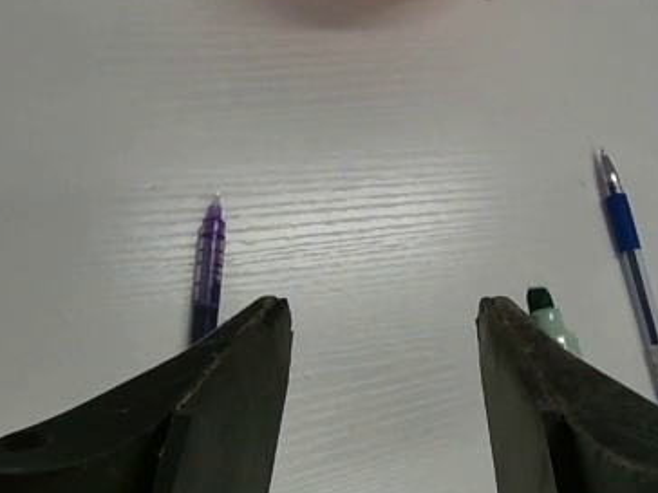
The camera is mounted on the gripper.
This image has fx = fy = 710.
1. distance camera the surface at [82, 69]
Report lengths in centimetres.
I'd say 28.2 centimetres.
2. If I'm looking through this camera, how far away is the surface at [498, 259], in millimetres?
312 millimetres, roughly.
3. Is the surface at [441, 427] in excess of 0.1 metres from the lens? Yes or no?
yes
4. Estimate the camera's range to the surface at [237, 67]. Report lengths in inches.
The camera is 11.8 inches from the surface at [237, 67].
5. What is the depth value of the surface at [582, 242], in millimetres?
328 millimetres.
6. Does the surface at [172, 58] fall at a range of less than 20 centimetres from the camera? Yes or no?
no
